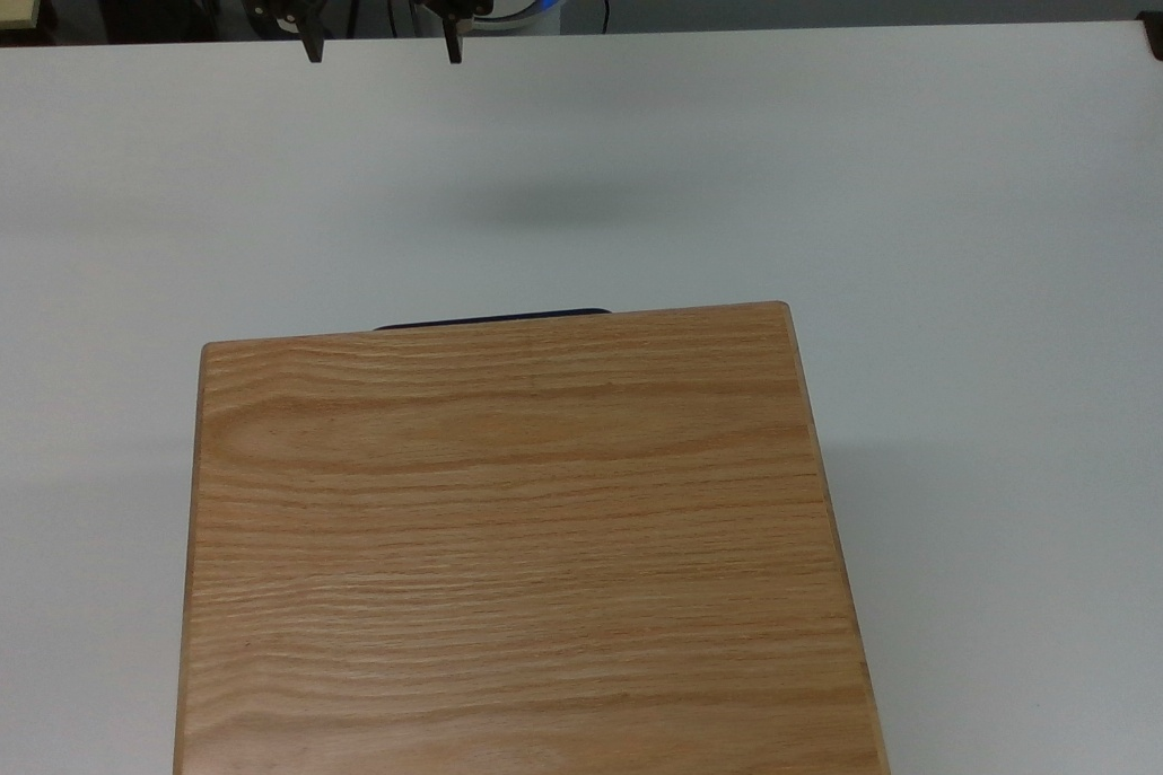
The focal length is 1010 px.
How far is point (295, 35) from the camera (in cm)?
64.8
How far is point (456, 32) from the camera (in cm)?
64.2
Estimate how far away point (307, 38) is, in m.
0.645
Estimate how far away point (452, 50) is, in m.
0.650
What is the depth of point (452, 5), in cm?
61.6
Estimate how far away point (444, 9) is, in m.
0.616
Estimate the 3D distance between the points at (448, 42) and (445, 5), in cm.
3.3
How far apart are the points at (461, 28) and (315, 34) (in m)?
0.099
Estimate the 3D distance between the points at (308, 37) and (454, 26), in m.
0.095
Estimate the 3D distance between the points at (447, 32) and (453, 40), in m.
0.007
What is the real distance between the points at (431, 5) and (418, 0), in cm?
1.2
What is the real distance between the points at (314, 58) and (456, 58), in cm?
9.4
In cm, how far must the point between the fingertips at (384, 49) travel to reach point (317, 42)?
4.3
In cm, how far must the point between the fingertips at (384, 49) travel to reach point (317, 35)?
4.3
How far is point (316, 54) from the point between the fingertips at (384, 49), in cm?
4.4
